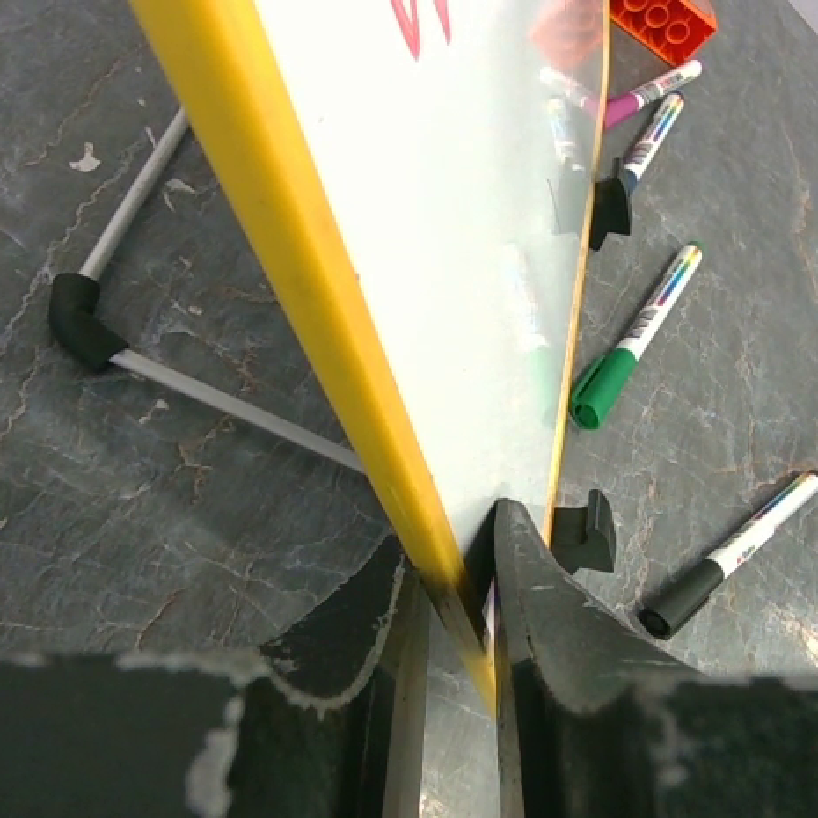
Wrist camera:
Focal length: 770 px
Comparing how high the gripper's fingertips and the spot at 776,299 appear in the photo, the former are lower.
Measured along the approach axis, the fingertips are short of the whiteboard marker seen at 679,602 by 38 millimetres.
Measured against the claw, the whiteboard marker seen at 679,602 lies right.
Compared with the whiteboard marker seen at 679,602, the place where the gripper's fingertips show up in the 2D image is higher.
